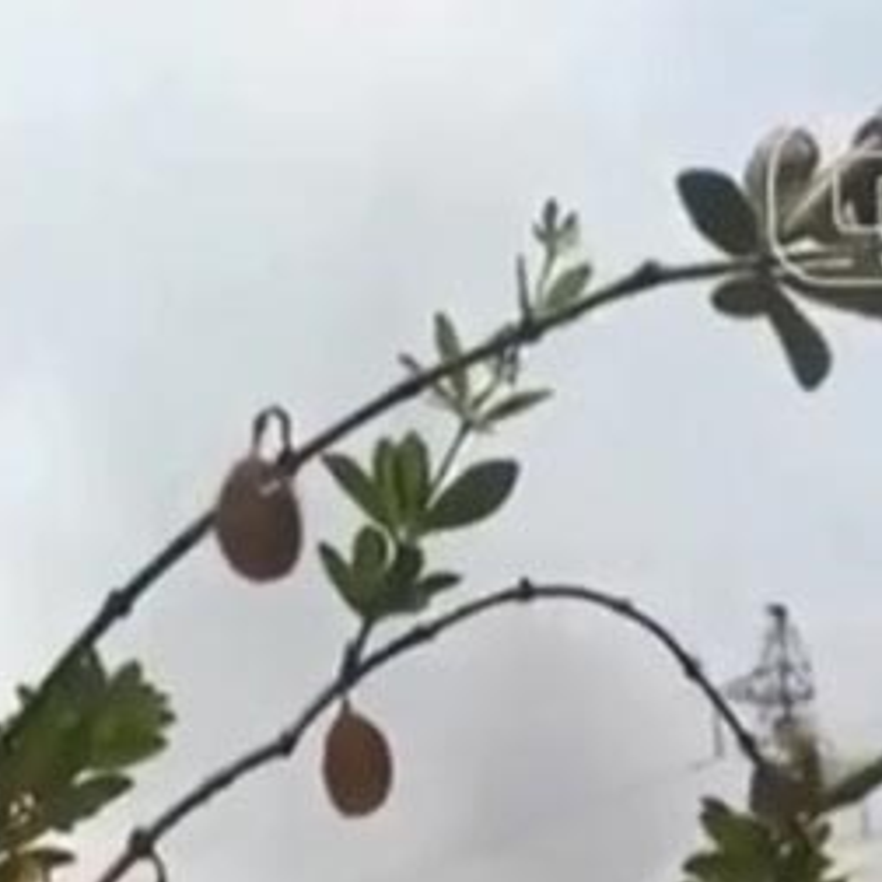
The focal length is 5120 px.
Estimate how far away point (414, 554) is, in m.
1.510
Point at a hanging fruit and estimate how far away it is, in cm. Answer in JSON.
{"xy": [260, 509], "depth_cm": 133.9}
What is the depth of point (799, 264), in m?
1.385
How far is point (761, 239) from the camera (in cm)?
138.6
